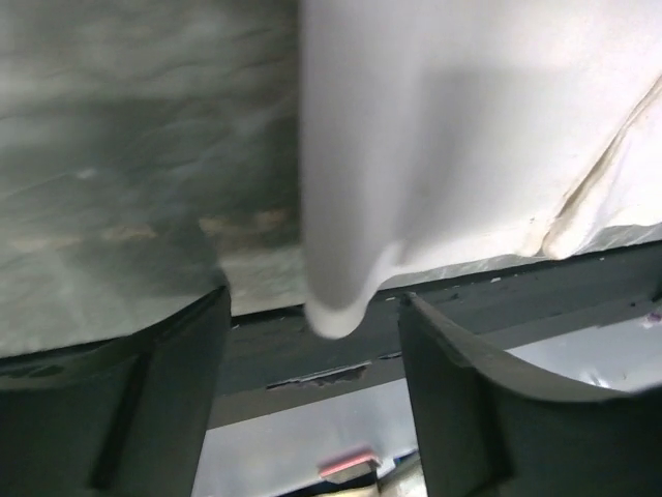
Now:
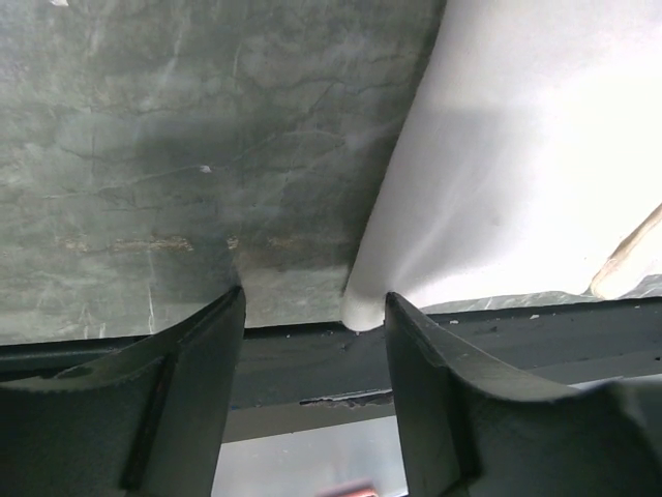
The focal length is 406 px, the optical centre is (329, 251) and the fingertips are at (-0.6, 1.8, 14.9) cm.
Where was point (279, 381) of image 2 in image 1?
[240, 370]
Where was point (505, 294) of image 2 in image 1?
[458, 262]
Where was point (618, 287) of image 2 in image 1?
[570, 246]
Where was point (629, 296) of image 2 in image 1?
[592, 249]
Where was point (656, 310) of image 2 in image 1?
[623, 259]
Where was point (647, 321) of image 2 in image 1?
[615, 271]
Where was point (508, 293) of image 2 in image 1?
[461, 261]
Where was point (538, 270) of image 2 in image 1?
[485, 237]
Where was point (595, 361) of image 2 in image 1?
[568, 315]
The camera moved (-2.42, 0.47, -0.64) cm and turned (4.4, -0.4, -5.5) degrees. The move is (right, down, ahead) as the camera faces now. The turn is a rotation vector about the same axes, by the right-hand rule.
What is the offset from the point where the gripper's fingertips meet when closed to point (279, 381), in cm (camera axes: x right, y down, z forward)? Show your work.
In image 1: (240, 370)
Lens distortion: small
With the camera's turn undone = (240, 370) rotated by (-4.4, 0.4, 5.5) degrees = (228, 395)
Parallax in x = 228 - 279 = -51 px
Pixels from centre = 228 - 329 = -101 px
Depth = (focal length × move right - pixels from centre × move ahead) / parallax = (406 × (-2.42) - (-101) × (-0.64)) / (-51) = (-982.52 - 64.64) / (-51) = -1047.16 / (-51) = 20.5 cm
Right of the camera = (x - centre x) × depth / focal length = (279 - 329) × 20.5 / 406 = -2.5 cm
Down from the camera = (y - centre y) × depth / focal length = (381 - 251) × 20.5 / 406 = 6.6 cm
From the fingertips = (right, down, depth) - fingertips = (-2.5, 6.6, 20.5) - (-0.6, 1.8, 14.9) = (-1.9, 4.8, 5.6) cm
Between the fingers? no
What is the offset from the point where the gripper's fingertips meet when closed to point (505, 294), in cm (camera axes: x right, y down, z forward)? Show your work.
In image 1: (458, 262)
Lens distortion: small
With the camera's turn undone = (458, 262) rotated by (-4.4, 0.4, 5.5) degrees = (459, 306)
Parallax in x = 459 - 505 = -46 px
Pixels from centre = 459 - 329 = 130 px
Depth = (focal length × move right - pixels from centre × move ahead) / parallax = (406 × (-2.42) - 130 × (-0.64)) / (-46) = (-982.52 - (-83.2)) / (-46) = -899.32 / (-46) = 19.6 cm
Right of the camera = (x - centre x) × depth / focal length = (505 - 329) × 19.6 / 406 = 8.5 cm
Down from the camera = (y - centre y) × depth / focal length = (294 - 251) × 19.6 / 406 = 2.1 cm
From the fingertips = (right, down, depth) - fingertips = (8.5, 2.1, 19.6) - (-0.6, 1.8, 14.9) = (9.1, 0.3, 4.7) cm
Between the fingers? no
